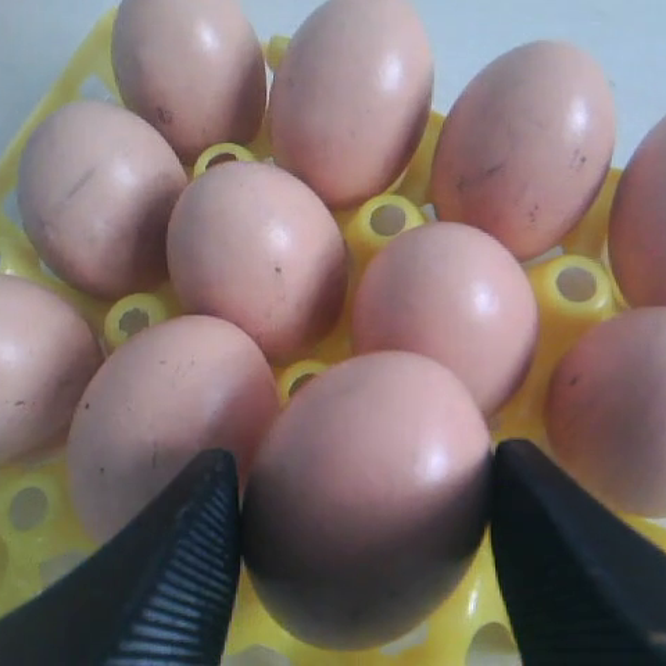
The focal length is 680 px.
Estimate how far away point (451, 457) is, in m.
0.10
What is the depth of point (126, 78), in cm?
17.9
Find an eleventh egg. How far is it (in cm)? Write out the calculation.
Position in the image: (357, 416)
Endpoints: (245, 496), (487, 506)
Size in pixels = √((487 - 245)² + (506 - 496)²) = 242 px
Real size ≈ 4.0 cm
Distance from the camera = focal length × real size / size in pixels = 680 × 4.0 / 242 = 11.2 cm
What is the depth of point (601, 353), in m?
0.14
